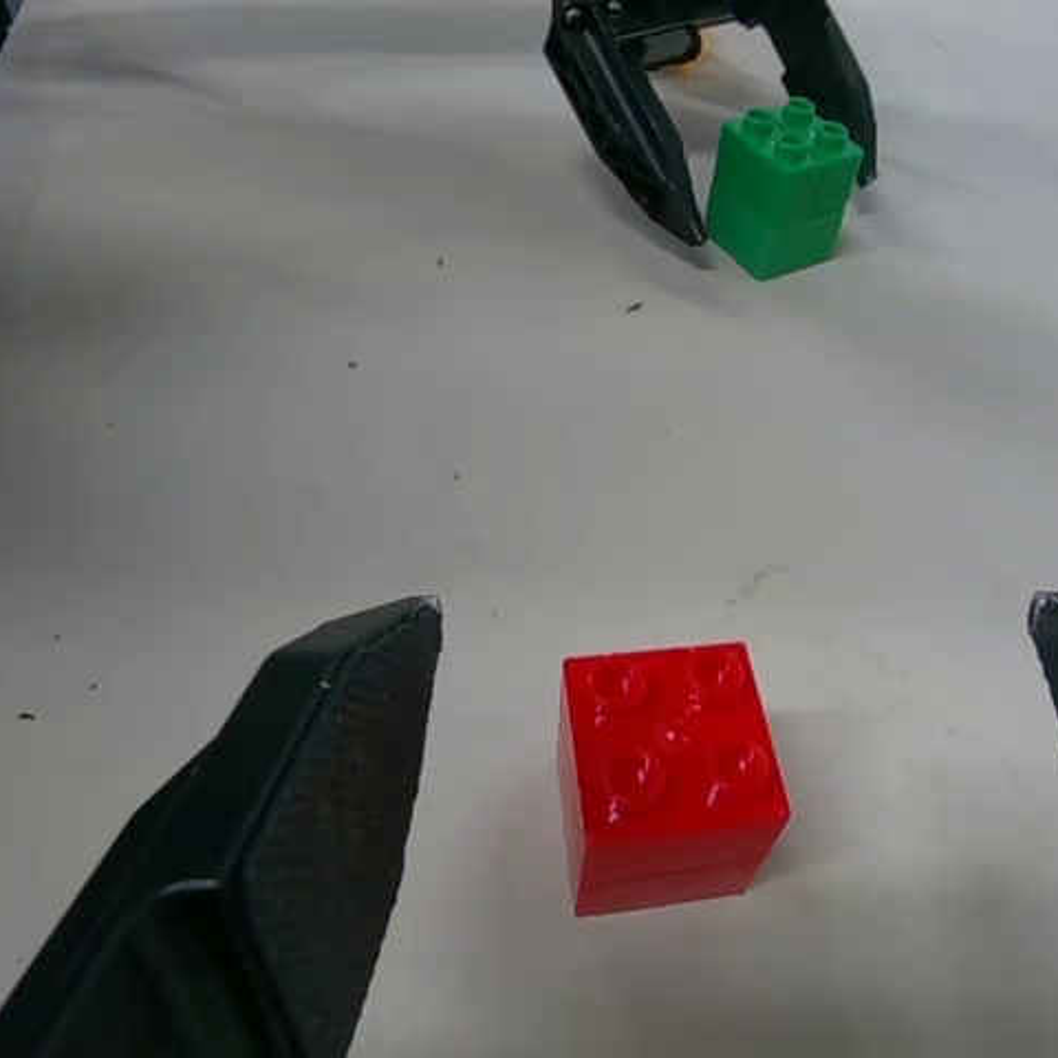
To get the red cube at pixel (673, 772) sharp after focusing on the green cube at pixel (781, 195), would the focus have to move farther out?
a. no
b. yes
a
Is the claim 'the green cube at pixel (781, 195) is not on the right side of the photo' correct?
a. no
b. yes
a
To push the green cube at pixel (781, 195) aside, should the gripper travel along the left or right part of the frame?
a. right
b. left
a
